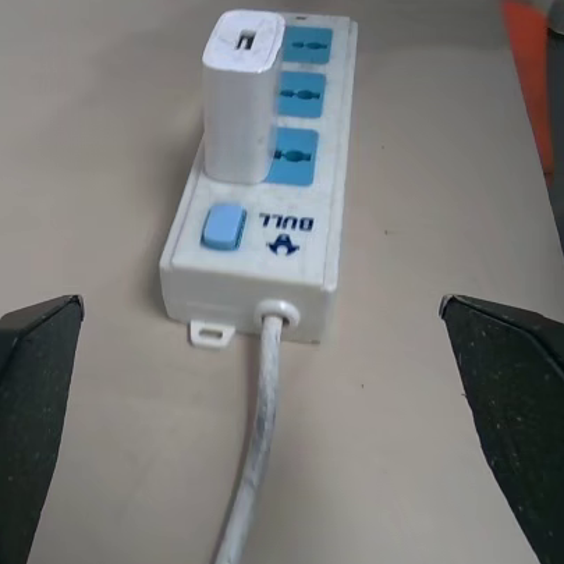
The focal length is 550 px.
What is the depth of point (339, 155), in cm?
19.7
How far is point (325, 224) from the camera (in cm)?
17.7
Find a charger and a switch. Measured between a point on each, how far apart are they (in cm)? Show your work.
Charger: at (244, 100), depth ≈ 16.5 cm
Switch: at (223, 226), depth ≈ 17.5 cm
Gap in the image plane ≈ 3.8 cm
Depth gap = 17.5 − 16.5 = 1.0 cm
Straight-line distance = √(gap in the image plane² + depth gap²) = √(3.8² + 1.0²) = 3.9 cm
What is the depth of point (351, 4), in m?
0.327
